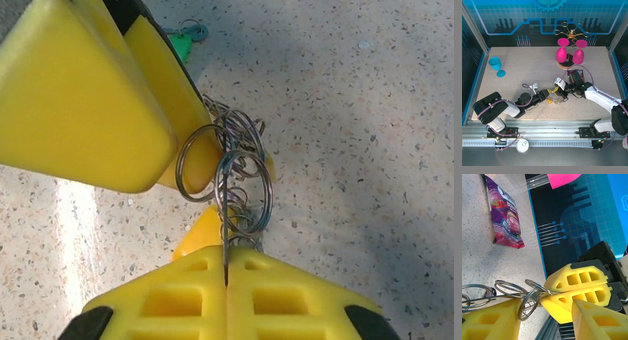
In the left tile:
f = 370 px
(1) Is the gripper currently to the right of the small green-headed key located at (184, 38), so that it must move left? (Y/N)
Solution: Y.
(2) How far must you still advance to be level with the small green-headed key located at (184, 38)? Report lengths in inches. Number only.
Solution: 8.3
